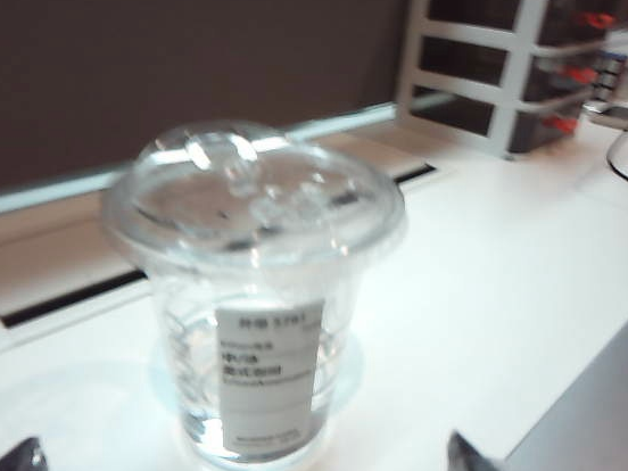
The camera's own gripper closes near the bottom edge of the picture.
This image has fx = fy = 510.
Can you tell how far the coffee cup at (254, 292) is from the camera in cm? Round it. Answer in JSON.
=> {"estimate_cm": 14}
